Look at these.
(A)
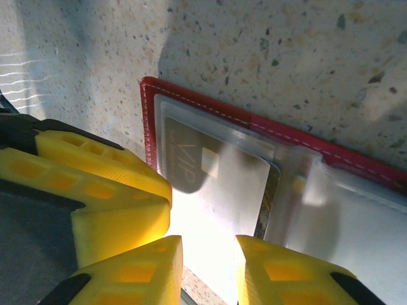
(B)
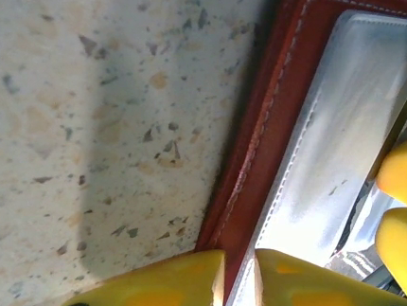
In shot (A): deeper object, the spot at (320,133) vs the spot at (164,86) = the spot at (164,86)
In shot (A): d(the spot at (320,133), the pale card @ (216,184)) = 4.6 cm
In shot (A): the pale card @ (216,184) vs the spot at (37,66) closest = the pale card @ (216,184)
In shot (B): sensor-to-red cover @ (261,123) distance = 7.2 cm
